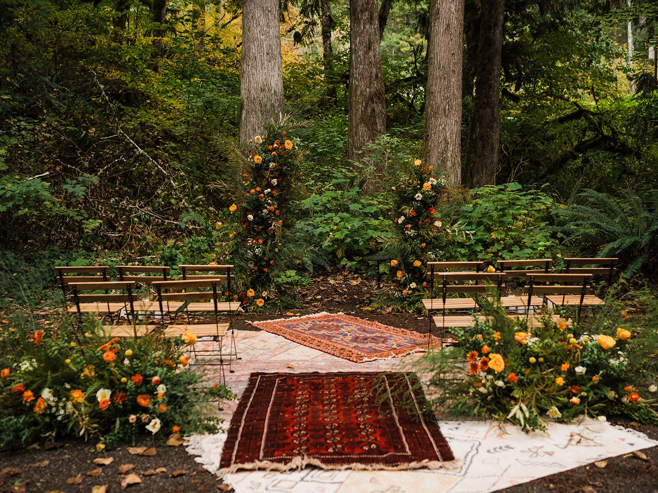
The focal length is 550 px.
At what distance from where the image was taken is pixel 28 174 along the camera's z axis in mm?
10293

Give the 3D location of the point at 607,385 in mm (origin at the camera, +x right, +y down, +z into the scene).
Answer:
(2266, 1129, 4380)

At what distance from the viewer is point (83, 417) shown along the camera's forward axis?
3946 millimetres

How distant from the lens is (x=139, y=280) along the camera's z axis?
7663 millimetres

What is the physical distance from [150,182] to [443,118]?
20.3ft

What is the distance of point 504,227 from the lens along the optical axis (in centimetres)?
961

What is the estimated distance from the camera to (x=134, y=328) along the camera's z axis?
4.44 m

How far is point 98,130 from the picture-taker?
1191cm

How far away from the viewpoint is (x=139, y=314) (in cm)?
637

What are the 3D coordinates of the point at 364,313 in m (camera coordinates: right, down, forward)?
(0.53, 1.01, 8.26)

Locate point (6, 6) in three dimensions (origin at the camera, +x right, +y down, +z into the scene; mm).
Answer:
(-6135, -4582, 10592)

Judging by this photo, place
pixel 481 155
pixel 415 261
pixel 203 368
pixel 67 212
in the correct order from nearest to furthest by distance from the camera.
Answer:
1. pixel 203 368
2. pixel 415 261
3. pixel 67 212
4. pixel 481 155

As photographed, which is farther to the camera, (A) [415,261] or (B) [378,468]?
(A) [415,261]

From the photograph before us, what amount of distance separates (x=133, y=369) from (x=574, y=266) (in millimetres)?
7414

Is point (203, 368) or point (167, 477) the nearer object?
point (167, 477)

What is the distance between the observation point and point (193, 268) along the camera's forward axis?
6759 millimetres

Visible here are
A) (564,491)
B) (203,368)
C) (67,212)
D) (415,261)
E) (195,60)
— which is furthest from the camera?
(195,60)

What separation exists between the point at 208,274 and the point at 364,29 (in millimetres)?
7753

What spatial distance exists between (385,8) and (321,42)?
59.7 feet

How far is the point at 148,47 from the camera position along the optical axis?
13116mm

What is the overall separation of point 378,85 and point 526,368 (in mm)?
9384

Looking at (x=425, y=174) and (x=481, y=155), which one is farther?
(x=481, y=155)

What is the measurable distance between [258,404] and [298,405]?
336 mm
